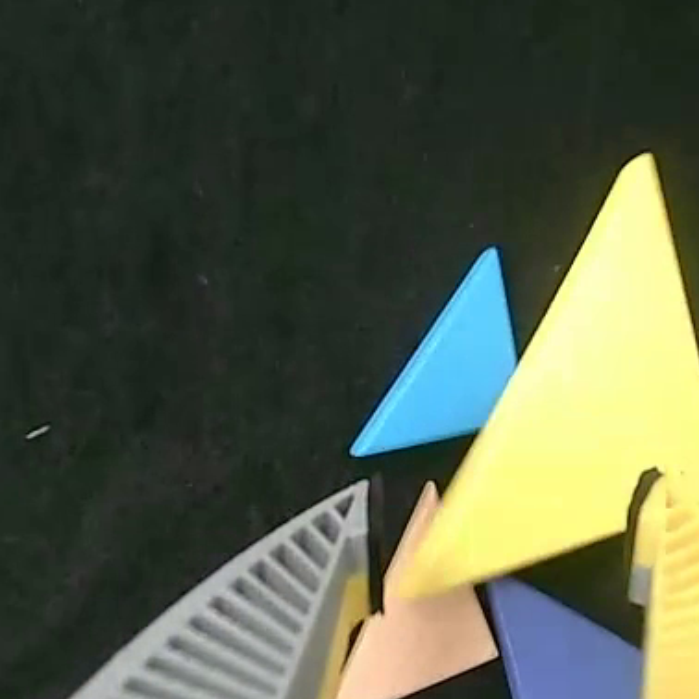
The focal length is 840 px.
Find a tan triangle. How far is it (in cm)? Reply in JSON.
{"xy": [416, 635], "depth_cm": 15.8}
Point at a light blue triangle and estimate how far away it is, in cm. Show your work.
Pixel: (452, 363)
Endpoints: (417, 347), (496, 400)
Size in pixels = √((496 - 417)² + (400 - 347)²) = 95 px
Physical size ≈ 1.8 cm
Distance from the camera = focal length × physical size / size in pixels = 840 × 1.8 / 95 = 15.9 cm
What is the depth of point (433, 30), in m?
0.166
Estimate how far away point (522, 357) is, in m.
0.162
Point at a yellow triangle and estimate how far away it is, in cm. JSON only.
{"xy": [592, 426], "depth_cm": 15.7}
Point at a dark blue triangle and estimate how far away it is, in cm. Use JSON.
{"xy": [576, 694], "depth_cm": 16.1}
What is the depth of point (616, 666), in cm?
16.3
